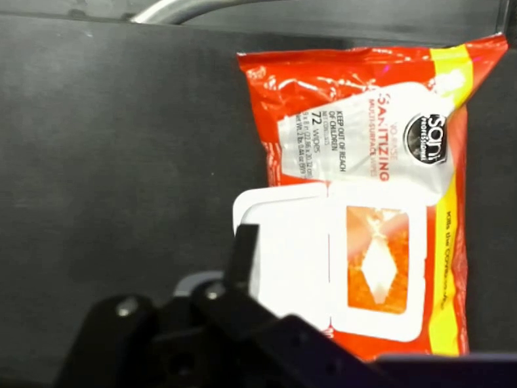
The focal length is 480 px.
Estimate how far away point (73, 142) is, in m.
0.348
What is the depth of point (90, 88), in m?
0.336
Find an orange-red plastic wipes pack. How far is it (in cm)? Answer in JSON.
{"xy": [361, 268], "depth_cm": 33.4}
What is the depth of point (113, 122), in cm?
34.4
